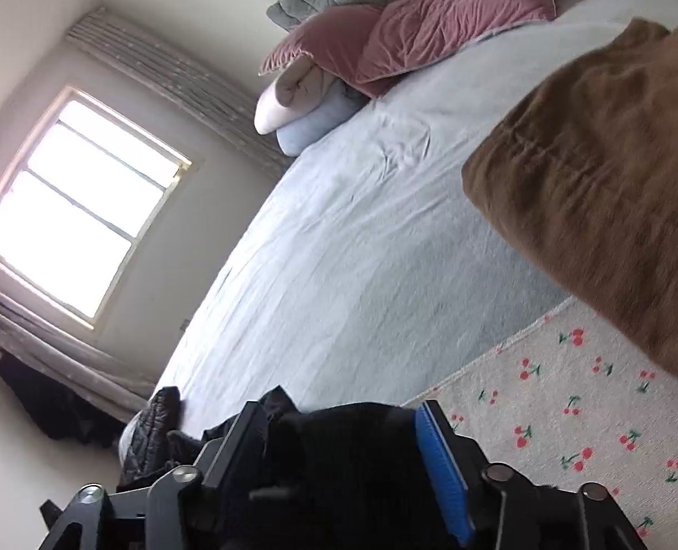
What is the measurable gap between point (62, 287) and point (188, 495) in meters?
2.760

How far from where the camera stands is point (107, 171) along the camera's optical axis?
209.1cm

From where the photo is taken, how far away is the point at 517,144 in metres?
0.250

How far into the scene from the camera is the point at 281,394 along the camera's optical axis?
1.220 ft

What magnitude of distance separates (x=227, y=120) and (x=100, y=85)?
1180 mm

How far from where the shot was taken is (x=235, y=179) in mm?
2481

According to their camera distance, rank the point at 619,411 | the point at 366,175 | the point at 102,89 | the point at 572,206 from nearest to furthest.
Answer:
the point at 619,411, the point at 572,206, the point at 366,175, the point at 102,89

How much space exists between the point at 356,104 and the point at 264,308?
872 mm

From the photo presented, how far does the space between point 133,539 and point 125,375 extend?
2409 mm

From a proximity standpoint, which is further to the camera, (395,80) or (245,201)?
(245,201)

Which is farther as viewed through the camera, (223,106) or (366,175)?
(223,106)

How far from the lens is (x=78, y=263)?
2.001 m

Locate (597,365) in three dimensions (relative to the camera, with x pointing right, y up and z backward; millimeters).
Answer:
(164, -51, -163)

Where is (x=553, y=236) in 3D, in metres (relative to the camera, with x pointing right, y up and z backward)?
(0.146, 0.031, -0.199)

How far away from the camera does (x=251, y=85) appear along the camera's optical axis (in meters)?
2.320

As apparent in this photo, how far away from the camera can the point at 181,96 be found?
209.7 centimetres

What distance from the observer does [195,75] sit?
2134 millimetres

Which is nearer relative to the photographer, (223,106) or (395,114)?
(395,114)

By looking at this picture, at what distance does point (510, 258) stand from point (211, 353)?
2.491 ft

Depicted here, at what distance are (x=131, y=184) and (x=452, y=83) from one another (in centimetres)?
240.1

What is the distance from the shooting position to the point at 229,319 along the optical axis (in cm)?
86.2

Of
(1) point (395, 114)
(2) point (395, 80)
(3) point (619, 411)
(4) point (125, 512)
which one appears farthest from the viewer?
(2) point (395, 80)

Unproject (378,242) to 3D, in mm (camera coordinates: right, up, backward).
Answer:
(55, 47, -478)
